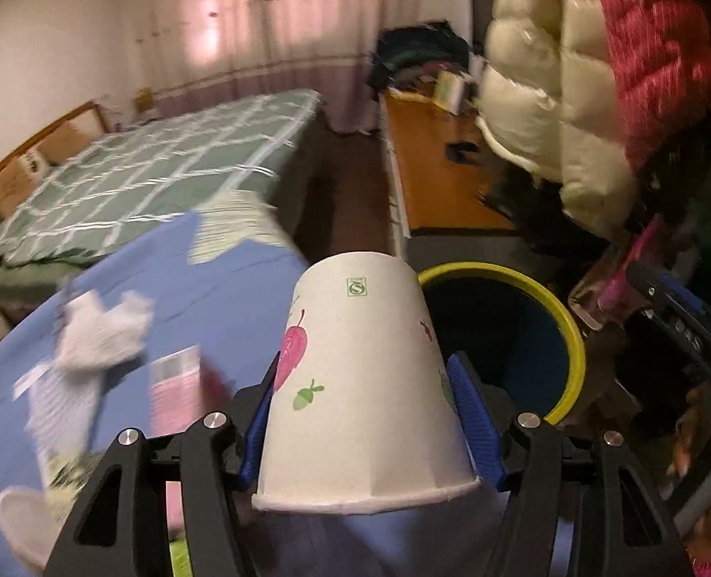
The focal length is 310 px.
distance from camera to the paper cup at (363, 386)? 8.0 centimeters from the camera.
Which is the far one, the yellow-rimmed trash bin at (570, 325) or point (317, 238)? Point (317, 238), by depth.
How far back from the lens is point (207, 327)? Its depth is about 27.4 centimeters.
What distance is there between point (317, 238) and the yellow-rimmed trash bin at (570, 325)? ~156.1 centimeters
How far is point (343, 473) from the paper cup at (363, 386)? I get 2.5 centimeters.
Guess how far point (339, 248) is from the lens. Close to 169.7 centimeters.
Do you think point (343, 473) or point (589, 81) is closer to the camera? That would be point (343, 473).
Can you tell how far point (341, 134) is from the camera? It's roughly 273.4 centimeters from the lens.
